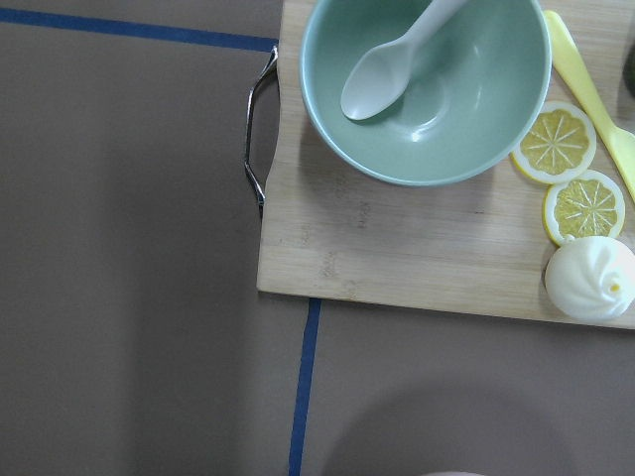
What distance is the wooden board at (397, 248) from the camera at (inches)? Approx. 13.1 inches.
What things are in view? A wooden board with a metal handle, a green bowl, a white spoon, a yellow utensil, two lemon slices, a white bun-shaped object and blue lines on a gray surface.
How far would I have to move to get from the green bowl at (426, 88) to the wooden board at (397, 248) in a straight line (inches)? Approx. 4.4 inches.
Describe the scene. A light wooden board with a metal handle on its left side sits on a gray surface marked with blue lines. On the board are a pale green bowl holding a white spoon, two lemon slices, a yellow utensil and a white, swirled bun-like object. Part of a dark object shows at the right edge, and something pale is just visible at the bottom edge.
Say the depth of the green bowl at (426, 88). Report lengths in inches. Approx. 12.1 inches.
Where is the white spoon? In the green bowl
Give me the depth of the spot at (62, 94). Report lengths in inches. Approx. 13.2 inches.
